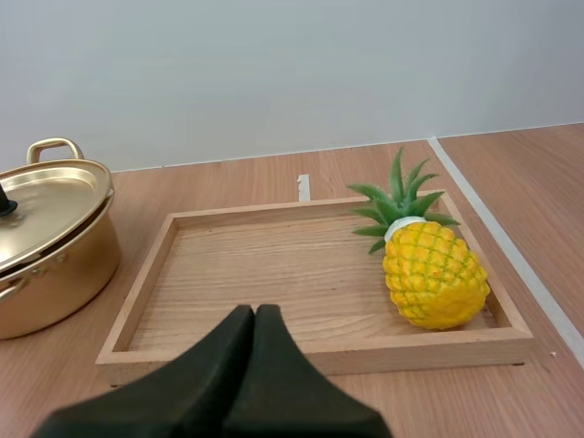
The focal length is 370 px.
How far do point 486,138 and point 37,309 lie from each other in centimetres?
49.0

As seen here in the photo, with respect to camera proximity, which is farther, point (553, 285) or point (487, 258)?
point (487, 258)

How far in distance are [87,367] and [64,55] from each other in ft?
1.11

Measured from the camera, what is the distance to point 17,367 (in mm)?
261

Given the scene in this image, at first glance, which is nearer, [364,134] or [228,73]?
[228,73]

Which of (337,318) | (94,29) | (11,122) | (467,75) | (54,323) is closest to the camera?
(337,318)

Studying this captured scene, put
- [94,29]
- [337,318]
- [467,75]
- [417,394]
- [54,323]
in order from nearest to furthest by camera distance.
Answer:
[417,394] → [337,318] → [54,323] → [94,29] → [467,75]

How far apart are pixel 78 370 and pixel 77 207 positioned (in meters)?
0.12

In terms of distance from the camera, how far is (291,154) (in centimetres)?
47.9

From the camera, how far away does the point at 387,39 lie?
0.39 metres

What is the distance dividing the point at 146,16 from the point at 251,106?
0.14 m

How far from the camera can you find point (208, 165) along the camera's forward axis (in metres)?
0.48

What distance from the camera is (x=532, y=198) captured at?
13.55 inches

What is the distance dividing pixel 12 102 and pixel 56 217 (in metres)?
0.26

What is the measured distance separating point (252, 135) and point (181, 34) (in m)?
0.13

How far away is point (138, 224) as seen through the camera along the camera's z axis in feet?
1.28

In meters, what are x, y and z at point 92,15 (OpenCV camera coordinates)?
(-0.206, -0.209, 0.381)

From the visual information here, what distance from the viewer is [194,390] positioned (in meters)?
0.06

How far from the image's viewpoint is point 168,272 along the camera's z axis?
312 mm

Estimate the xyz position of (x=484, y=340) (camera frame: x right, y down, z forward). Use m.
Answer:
(0.110, 0.069, 0.208)

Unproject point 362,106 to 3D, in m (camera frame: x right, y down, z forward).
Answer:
(0.084, -0.135, 0.441)

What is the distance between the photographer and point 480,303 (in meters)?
0.21
